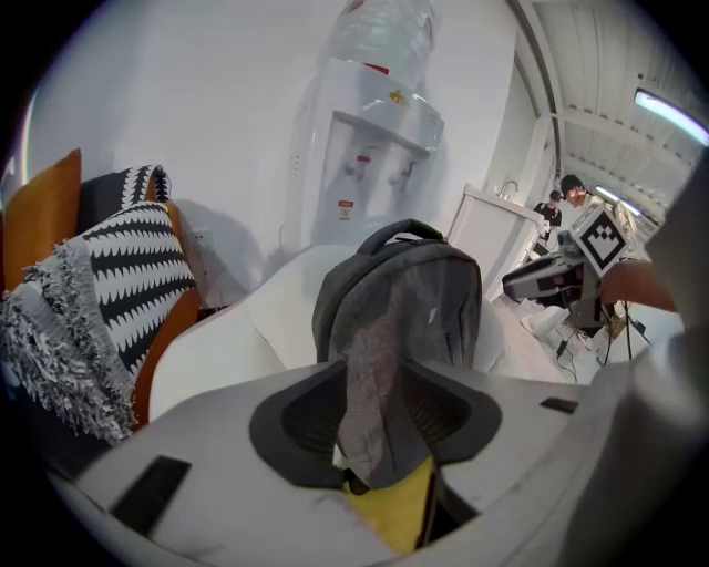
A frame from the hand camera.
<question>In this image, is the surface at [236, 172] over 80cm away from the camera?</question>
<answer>No</answer>
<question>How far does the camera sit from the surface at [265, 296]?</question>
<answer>20.8cm</answer>
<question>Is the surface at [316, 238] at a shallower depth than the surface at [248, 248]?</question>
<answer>Yes</answer>
